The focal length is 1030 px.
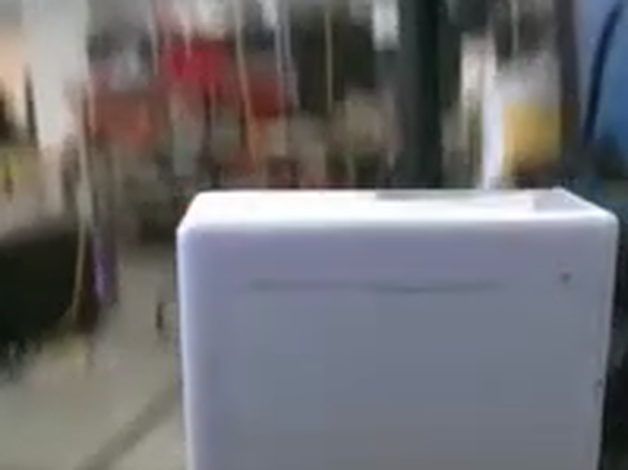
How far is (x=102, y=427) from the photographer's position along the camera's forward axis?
3557 mm

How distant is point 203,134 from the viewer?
5.08 m

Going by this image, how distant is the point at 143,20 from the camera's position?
5004 millimetres

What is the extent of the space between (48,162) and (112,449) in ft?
7.13

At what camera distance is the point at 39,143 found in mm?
5138

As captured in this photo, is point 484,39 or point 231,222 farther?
point 484,39

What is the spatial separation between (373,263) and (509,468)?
20 mm

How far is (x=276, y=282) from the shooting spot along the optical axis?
8.0cm

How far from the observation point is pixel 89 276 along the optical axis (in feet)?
15.02

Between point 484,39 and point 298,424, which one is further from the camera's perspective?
point 484,39

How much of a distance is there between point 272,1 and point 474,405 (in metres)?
4.96

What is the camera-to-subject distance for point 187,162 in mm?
5097

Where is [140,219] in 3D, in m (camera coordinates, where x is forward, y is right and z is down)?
(5.177, -0.878, -0.068)

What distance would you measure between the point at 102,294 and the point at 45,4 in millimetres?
1434

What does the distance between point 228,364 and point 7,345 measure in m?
4.47

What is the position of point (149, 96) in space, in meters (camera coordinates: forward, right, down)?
(5.055, -0.800, -0.656)

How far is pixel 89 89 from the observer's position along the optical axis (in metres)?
5.08

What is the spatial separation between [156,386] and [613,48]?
128.68 inches

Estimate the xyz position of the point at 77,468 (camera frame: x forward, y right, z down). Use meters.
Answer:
(3.208, -0.766, 0.752)

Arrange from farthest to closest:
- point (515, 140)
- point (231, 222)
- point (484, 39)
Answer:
point (484, 39)
point (515, 140)
point (231, 222)

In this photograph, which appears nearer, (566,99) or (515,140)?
(566,99)

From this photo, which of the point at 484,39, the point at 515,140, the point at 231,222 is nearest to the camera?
the point at 231,222

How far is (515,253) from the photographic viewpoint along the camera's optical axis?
8.0 cm
